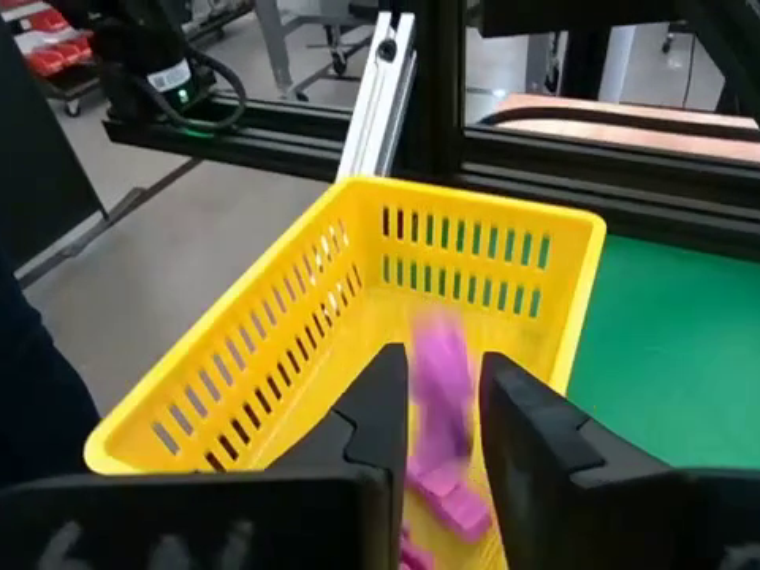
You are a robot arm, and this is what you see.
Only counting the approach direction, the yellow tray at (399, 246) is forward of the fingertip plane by 0.117 meters.
